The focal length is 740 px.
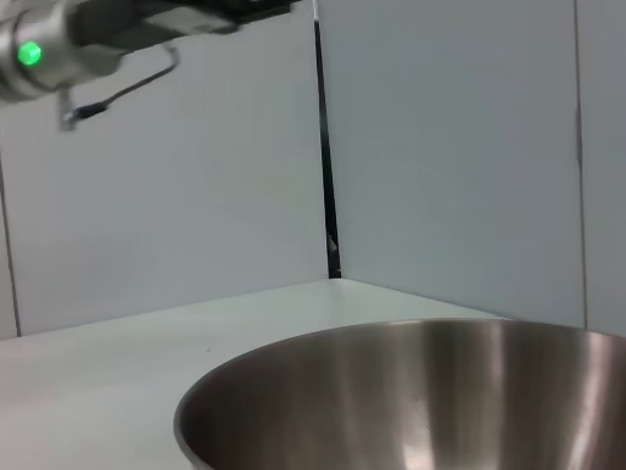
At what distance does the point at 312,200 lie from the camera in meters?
1.00

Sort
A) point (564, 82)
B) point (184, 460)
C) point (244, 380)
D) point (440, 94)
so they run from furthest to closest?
point (440, 94) > point (564, 82) > point (184, 460) > point (244, 380)

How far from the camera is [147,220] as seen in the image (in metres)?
0.88

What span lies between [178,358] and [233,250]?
26.3 centimetres

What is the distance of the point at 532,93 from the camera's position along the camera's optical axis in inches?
26.85

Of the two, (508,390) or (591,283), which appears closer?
(508,390)

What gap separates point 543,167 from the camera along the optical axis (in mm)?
687

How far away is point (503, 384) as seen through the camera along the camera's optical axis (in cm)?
39.3

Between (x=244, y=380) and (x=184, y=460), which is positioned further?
(x=184, y=460)

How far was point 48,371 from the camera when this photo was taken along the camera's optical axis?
684 millimetres

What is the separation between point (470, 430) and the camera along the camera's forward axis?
39.4 centimetres

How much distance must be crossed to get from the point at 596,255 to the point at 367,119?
1.146 feet

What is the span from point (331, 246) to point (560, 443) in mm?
663

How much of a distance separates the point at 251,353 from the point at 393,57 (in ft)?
1.78

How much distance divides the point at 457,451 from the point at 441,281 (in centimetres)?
46.2

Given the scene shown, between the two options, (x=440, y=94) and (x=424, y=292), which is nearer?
(x=440, y=94)

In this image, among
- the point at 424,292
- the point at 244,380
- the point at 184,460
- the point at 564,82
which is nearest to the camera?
the point at 244,380

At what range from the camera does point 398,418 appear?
40.2cm

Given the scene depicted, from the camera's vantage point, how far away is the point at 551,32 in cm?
65.3

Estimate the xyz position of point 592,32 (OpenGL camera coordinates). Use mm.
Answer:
(231, 168, -617)

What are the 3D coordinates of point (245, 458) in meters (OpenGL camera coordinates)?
(-0.032, -0.105, -0.351)

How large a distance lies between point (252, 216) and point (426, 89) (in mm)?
283

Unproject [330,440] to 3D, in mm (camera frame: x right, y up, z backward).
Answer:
(9, -107, -389)
